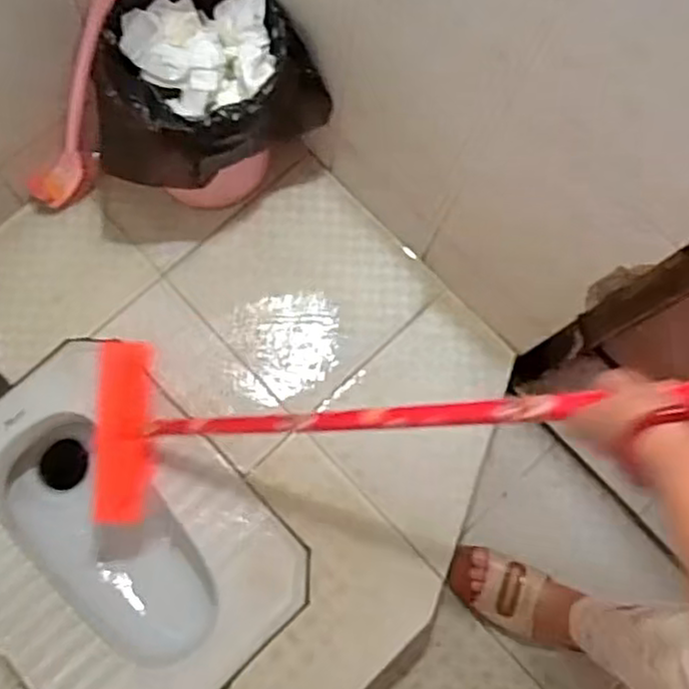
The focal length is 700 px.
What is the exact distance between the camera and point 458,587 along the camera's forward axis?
1078 mm

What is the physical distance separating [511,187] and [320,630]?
598mm

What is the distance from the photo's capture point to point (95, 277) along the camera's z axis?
100.2cm

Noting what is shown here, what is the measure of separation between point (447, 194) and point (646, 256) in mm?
272

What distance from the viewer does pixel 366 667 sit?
35.98 inches

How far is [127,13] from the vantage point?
81.7 centimetres

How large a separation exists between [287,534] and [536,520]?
39.7 cm

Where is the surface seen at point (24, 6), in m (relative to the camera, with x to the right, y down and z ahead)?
(-0.363, -0.383, 0.744)

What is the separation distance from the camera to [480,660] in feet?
3.482

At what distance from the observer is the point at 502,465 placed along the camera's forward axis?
1124 millimetres

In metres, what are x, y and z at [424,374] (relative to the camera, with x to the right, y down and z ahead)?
(0.108, 0.041, 1.019)

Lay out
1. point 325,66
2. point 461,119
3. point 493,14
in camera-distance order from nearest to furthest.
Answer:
point 493,14 < point 461,119 < point 325,66

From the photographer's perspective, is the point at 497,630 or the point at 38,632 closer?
the point at 38,632

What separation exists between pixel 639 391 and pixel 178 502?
626 mm

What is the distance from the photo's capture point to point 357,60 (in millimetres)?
805

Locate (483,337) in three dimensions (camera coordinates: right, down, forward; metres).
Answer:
(0.192, -0.011, 1.025)

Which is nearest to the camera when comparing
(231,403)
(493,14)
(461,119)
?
(493,14)

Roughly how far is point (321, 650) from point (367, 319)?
1.480 feet

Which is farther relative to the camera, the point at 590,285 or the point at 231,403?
the point at 231,403

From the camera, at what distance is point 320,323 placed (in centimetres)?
102.8

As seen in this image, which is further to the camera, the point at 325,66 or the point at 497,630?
the point at 497,630

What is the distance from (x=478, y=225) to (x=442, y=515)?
0.387 m

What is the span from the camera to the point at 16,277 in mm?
985
